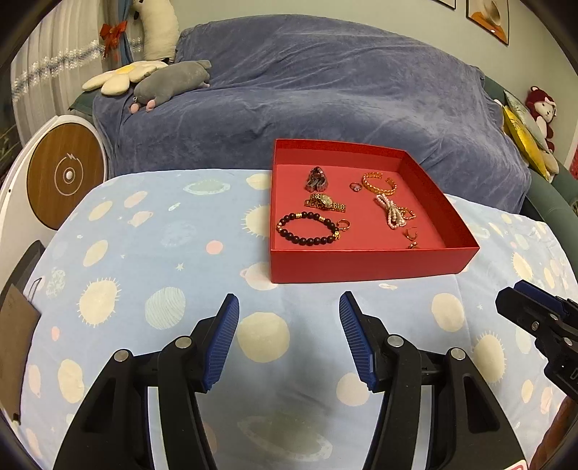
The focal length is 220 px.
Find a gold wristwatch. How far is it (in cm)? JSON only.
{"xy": [324, 203], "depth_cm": 28.2}
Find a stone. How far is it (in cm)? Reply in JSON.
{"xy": [355, 186], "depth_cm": 32.8}
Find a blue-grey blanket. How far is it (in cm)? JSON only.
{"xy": [325, 90], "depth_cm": 83.4}
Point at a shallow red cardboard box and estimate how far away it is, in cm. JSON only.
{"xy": [361, 264], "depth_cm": 19.5}
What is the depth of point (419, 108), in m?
0.806
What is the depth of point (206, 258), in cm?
23.0
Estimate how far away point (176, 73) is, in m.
0.719
